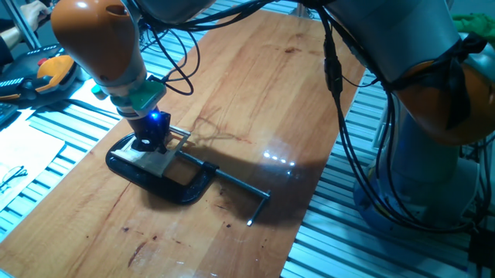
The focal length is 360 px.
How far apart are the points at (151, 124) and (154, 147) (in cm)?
9.2
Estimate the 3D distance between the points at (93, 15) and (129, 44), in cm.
8.3
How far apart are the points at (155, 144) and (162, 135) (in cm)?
2.9
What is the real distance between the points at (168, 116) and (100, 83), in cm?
22.8
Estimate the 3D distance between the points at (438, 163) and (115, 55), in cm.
60.7
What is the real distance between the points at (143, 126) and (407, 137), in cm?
54.8
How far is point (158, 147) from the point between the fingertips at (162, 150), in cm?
4.2
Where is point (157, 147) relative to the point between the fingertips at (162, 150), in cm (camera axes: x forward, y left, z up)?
-4.6, 0.3, 1.1
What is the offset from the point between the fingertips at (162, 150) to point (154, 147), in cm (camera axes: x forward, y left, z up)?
-5.5, 0.8, 0.9
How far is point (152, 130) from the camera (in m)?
0.835
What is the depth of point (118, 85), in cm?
67.8
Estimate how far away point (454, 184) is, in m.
0.655
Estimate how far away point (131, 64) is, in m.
0.662
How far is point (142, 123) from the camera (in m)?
0.788
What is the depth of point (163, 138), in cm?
89.3
